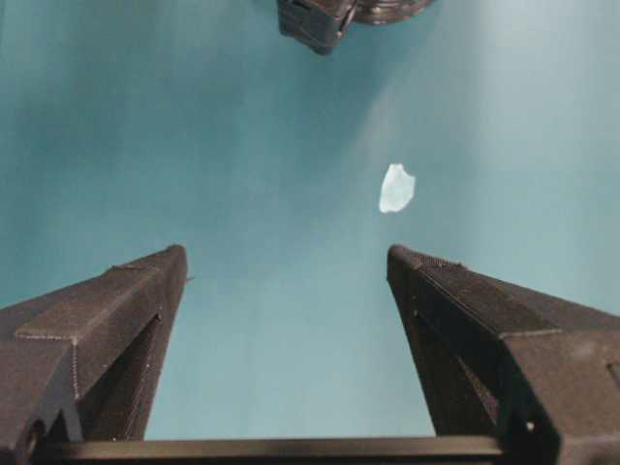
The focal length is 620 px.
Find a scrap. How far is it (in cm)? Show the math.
Location: (395, 186)
Edge pixels: (394, 213), (400, 163)
Apparent size = sqrt((400 - 394)^2 + (213 - 163)^2) = 50 px
Actual size ≈ 1.9 cm
Distance = focal length * actual size / apparent size = 620 * 1.9 / 50 = 23.6 cm
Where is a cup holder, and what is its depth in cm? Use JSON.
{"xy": [333, 15], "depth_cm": 17.2}
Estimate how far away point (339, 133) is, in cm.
23.6
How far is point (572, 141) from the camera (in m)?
0.234
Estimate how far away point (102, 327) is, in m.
0.106
